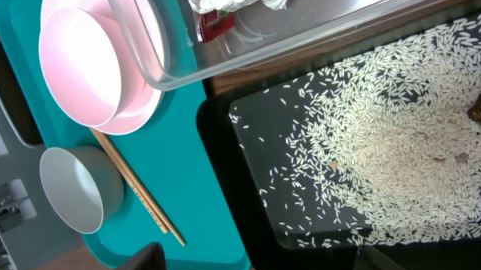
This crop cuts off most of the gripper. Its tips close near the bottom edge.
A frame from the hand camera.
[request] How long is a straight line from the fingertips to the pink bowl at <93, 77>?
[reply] 36.6 cm
